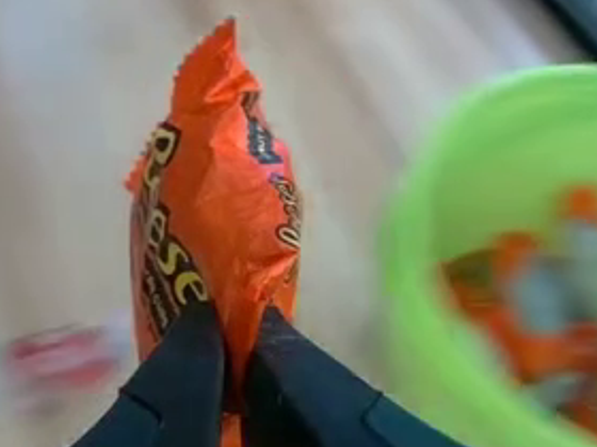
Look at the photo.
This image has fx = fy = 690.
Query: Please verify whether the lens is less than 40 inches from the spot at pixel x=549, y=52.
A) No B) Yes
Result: B
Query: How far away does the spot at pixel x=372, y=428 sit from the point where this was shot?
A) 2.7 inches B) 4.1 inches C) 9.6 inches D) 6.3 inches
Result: A
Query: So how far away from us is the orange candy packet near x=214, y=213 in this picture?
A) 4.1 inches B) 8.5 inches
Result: A
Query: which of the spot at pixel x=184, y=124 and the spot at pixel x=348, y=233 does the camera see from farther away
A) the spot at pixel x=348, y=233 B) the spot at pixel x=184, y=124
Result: A
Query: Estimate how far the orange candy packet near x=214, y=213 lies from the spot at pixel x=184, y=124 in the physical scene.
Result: 0.7 inches
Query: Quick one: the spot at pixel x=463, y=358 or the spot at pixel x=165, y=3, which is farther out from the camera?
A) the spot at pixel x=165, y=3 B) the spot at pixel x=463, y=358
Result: A
